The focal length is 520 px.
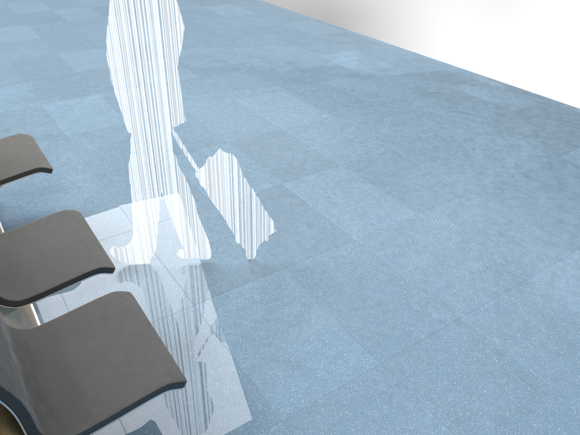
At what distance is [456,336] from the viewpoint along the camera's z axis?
2306 millimetres

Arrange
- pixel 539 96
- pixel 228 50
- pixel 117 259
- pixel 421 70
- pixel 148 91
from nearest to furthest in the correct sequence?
pixel 148 91
pixel 117 259
pixel 539 96
pixel 421 70
pixel 228 50

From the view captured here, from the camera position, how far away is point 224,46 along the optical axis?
20.1 feet

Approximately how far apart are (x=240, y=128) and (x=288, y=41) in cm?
268

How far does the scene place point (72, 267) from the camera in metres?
2.01

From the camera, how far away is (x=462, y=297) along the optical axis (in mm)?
2526

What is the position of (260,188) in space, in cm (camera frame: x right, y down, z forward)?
(-19, -19, 335)

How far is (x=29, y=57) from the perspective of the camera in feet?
18.2

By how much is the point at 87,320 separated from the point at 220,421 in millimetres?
605

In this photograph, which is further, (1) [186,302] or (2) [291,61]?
(2) [291,61]

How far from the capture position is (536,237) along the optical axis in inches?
117

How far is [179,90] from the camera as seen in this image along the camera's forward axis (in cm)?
220

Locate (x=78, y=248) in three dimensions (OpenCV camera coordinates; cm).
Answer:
(-85, 12, 210)

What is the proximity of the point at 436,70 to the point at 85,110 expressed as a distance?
3534 mm

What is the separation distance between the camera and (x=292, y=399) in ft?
6.58

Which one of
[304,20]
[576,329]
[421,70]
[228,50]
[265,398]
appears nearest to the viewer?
[265,398]

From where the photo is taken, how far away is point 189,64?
549 cm

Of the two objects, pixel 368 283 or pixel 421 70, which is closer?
pixel 368 283

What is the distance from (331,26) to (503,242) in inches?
198

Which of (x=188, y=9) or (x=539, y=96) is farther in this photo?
(x=188, y=9)

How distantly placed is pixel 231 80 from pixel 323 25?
2.59 meters

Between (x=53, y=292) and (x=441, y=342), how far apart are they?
5.23 feet

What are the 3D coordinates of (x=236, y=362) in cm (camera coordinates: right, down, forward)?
(-22, 60, 215)
